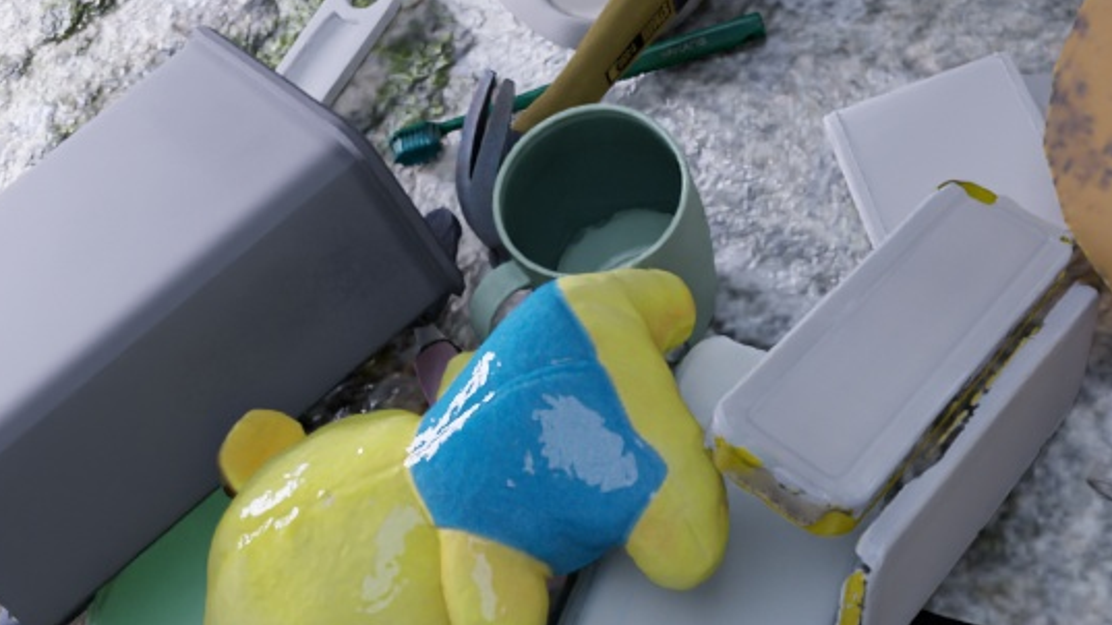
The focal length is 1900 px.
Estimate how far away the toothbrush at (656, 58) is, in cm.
91.0
